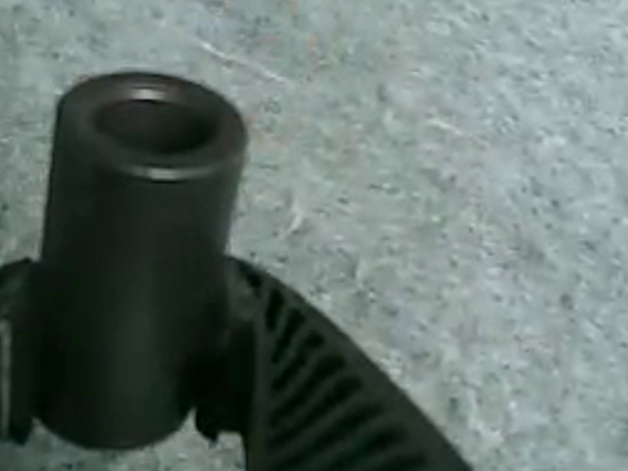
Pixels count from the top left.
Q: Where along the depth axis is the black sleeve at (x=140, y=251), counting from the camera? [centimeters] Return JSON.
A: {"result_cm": 11.3}
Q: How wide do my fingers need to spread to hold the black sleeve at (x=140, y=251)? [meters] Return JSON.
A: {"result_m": 0.020}
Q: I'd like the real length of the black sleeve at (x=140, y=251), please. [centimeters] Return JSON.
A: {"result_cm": 4.2}
